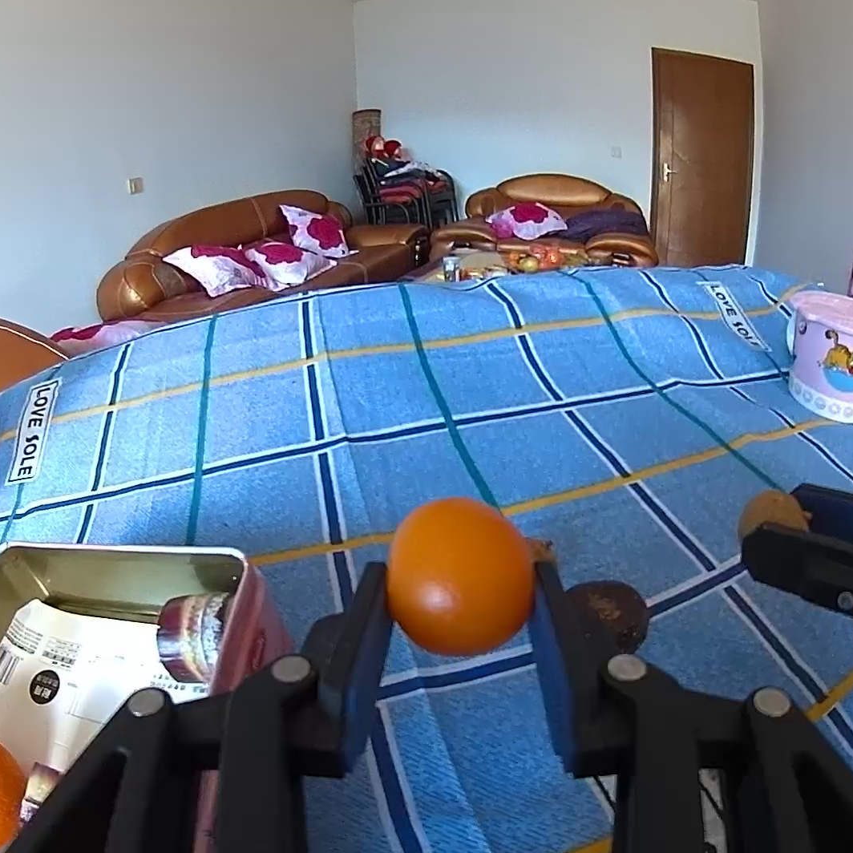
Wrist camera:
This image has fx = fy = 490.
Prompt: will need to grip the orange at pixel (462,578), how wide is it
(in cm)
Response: Around 3.2 cm, I'd say.

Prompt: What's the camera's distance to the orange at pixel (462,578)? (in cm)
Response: The orange at pixel (462,578) sits about 10.1 cm away.

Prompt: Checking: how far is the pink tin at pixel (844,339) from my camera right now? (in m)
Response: Depth: 0.270 m.

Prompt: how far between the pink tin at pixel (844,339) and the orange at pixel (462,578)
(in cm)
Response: Looks like 34.7 cm.

